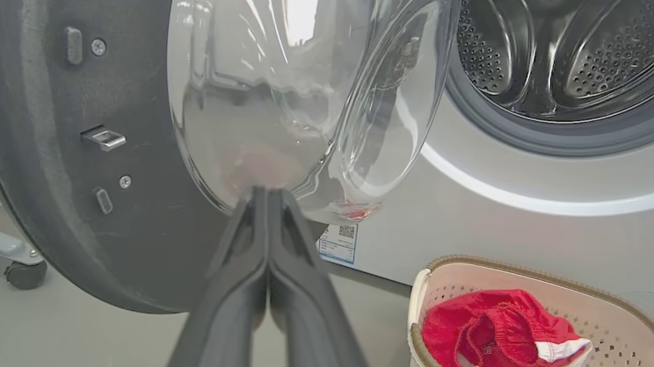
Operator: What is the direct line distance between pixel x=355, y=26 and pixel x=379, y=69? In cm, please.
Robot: about 4.0 cm
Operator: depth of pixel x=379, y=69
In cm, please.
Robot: about 30.4 cm
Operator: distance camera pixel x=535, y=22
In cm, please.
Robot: about 82.2 cm
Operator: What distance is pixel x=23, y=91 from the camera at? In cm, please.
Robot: about 16.5 cm
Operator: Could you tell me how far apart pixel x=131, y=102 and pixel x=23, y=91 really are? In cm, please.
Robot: about 5.2 cm
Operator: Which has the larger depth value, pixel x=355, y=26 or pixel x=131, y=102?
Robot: pixel x=355, y=26
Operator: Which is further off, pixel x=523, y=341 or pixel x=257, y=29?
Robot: pixel x=523, y=341
